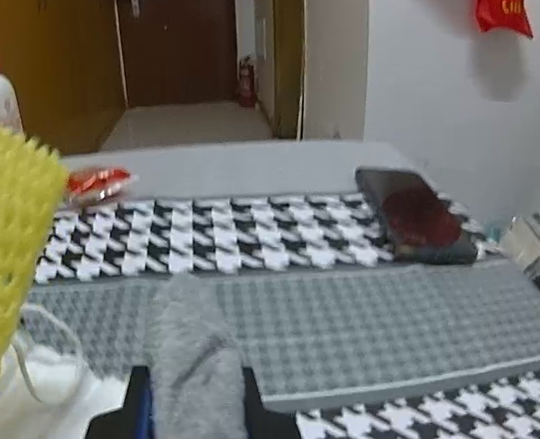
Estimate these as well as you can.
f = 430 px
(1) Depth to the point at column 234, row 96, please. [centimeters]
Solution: That's 381.4 cm.
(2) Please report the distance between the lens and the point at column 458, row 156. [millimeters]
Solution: That's 1424 mm.
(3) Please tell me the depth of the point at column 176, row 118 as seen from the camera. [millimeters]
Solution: I'd estimate 3380 mm.
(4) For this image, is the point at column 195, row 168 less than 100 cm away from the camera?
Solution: Yes.
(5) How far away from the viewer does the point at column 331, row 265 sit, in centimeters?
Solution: The depth is 31.4 cm.
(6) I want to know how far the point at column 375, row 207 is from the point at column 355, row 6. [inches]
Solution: roughly 45.2 in
